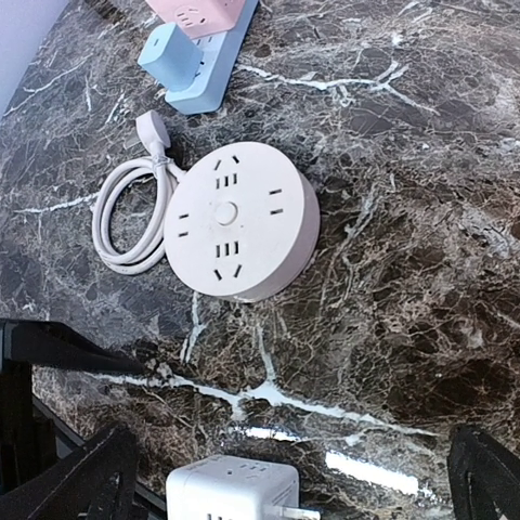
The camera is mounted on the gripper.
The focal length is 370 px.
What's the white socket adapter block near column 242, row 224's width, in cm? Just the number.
9.6
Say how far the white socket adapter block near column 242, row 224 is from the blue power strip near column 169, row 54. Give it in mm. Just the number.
149
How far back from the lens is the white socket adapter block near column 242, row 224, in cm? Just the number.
21.6
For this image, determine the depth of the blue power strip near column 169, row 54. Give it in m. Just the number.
0.239
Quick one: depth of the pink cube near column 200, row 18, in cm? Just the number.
25.8
